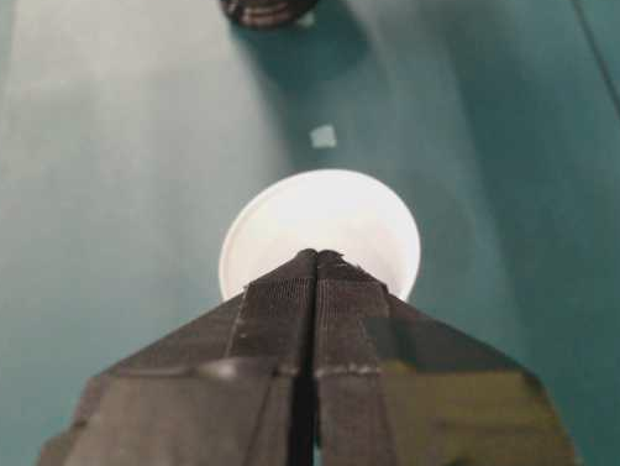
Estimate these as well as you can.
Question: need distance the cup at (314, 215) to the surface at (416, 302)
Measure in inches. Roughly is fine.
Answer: Just about 3 in.

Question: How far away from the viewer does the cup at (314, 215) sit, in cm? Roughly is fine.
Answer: Maybe 33 cm.

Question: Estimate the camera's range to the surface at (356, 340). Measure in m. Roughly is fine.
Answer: 0.08 m, roughly.

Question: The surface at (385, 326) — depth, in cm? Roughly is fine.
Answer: About 8 cm from the camera.

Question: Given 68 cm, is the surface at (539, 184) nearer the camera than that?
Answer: yes

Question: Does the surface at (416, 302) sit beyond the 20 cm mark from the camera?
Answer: yes

